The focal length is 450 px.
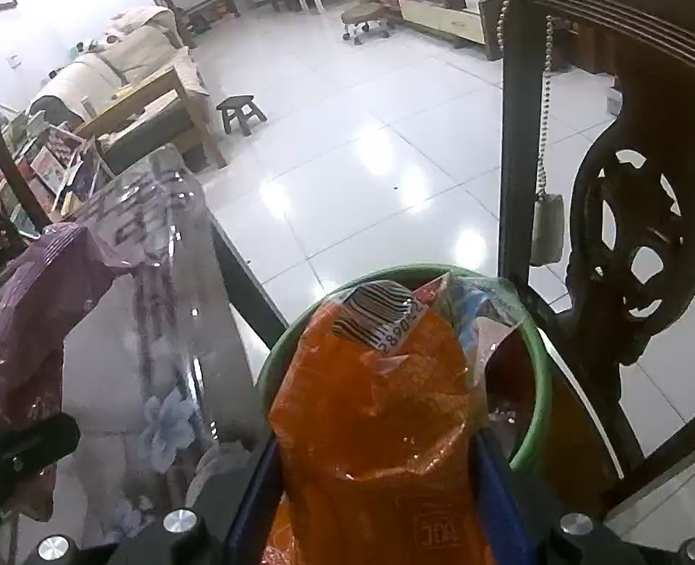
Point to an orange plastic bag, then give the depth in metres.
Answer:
(376, 456), 0.100 metres

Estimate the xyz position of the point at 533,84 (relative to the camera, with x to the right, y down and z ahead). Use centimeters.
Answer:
(19.2, -21.6, 40.9)

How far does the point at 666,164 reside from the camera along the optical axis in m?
0.270

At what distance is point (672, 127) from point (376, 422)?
0.317 metres

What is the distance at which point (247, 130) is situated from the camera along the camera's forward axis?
7.666 feet

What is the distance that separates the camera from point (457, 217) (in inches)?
56.31

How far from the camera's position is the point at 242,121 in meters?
2.321

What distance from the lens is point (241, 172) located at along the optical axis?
2083 millimetres

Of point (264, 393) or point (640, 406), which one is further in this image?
point (640, 406)

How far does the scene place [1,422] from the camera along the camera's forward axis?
138 mm

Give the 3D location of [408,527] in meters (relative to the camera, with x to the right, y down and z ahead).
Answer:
(0.015, 0.060, 0.097)

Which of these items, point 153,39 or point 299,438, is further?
point 153,39

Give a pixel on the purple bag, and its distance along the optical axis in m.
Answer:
(29,319), 0.163 m

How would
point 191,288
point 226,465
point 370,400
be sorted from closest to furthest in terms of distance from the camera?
1. point 370,400
2. point 226,465
3. point 191,288

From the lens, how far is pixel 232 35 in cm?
449.8

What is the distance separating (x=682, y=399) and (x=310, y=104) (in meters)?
2.259

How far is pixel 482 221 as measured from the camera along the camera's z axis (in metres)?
1.385

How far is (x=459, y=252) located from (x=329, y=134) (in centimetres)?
105.1

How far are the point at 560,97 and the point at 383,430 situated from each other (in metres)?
2.129

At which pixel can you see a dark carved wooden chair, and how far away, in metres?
(635, 246), 0.330 metres
